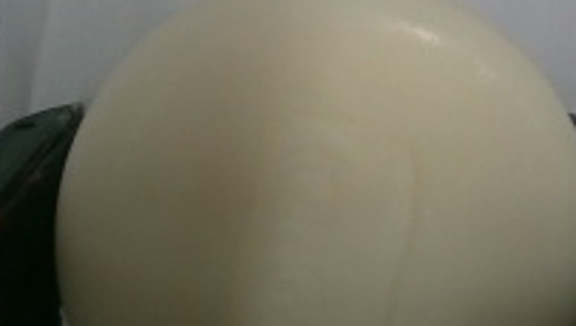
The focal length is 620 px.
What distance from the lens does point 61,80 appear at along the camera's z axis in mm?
100

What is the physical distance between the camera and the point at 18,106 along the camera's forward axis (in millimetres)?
100

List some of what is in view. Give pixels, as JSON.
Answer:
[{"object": "cream ball", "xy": [327, 214]}]

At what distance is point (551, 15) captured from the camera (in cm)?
10.2

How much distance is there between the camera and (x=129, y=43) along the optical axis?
9.9 centimetres
